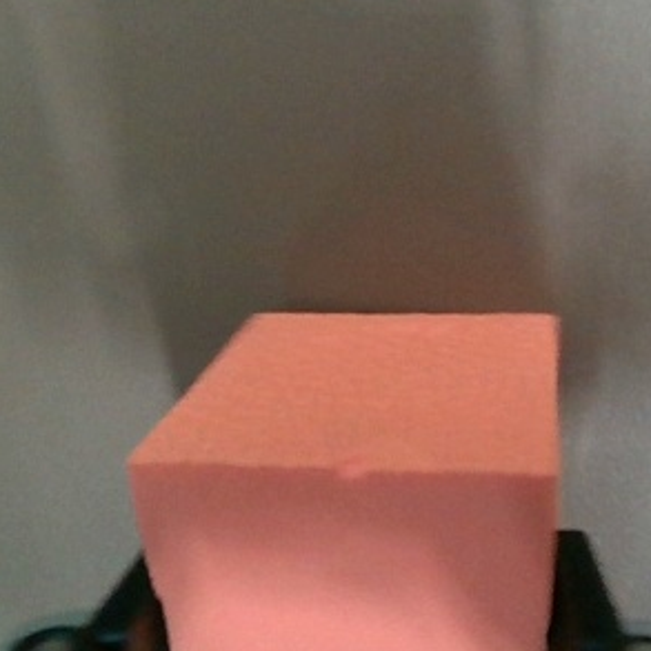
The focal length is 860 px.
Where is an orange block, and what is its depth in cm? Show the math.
Pixel: (347, 487)
Opposite edges: (147, 553), (552, 553)
Span in the image = 552 - 147 = 405 px
Physical span ≈ 5.6 cm
Depth = focal length * physical span / span in the image = 860 * 5.6 / 405 = 11.9 cm
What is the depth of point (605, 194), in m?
0.15
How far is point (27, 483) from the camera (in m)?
0.20
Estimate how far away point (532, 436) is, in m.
0.12
